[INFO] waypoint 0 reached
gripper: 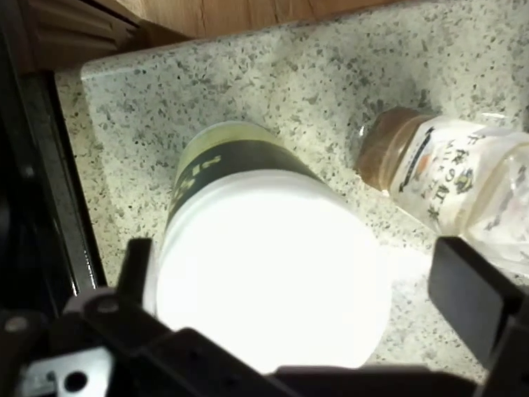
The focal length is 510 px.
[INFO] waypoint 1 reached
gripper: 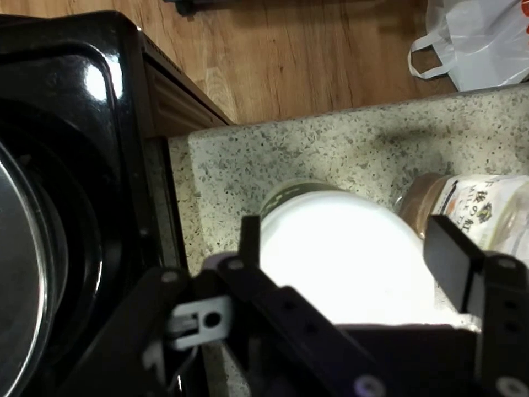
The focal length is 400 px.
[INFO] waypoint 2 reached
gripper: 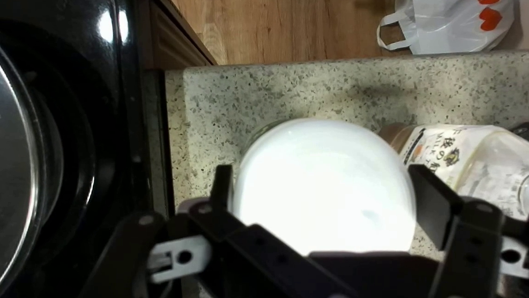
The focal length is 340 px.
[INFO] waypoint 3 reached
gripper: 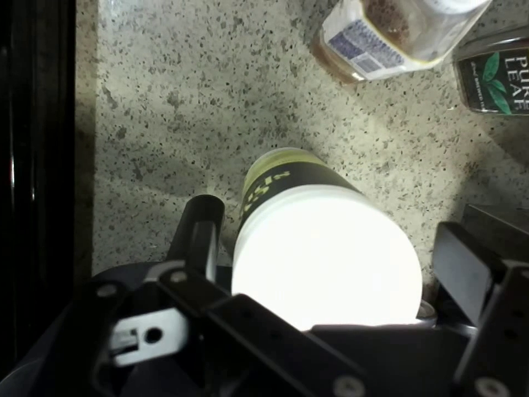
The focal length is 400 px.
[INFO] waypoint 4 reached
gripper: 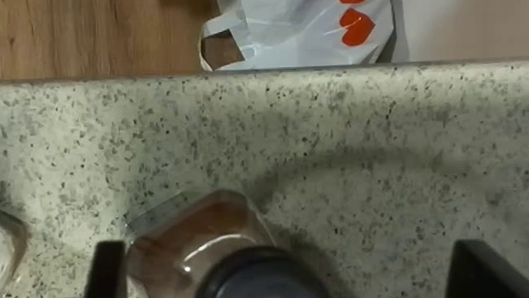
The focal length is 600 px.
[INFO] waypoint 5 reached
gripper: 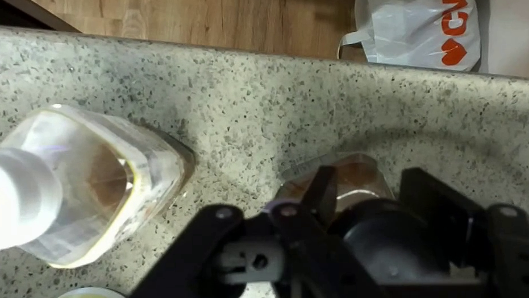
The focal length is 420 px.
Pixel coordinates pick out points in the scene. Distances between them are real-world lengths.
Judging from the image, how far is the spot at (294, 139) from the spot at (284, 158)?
1.7 cm

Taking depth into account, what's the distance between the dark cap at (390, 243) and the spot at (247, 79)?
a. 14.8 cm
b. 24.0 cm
b.

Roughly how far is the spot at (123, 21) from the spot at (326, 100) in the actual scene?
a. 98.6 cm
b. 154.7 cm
a.

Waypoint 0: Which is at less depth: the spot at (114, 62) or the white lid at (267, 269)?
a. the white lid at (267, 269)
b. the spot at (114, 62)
a.

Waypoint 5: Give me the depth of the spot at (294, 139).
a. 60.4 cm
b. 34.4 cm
b.

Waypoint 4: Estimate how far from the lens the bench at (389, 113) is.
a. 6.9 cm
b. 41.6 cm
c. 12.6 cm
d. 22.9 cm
b.

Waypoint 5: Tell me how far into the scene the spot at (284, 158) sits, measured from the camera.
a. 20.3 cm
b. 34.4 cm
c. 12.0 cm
b.

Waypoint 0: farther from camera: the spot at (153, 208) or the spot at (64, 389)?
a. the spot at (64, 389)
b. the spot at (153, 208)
b.

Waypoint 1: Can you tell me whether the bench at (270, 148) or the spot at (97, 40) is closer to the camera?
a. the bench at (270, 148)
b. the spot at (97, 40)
b.

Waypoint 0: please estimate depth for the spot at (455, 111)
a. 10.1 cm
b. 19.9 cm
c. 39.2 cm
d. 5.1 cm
c.

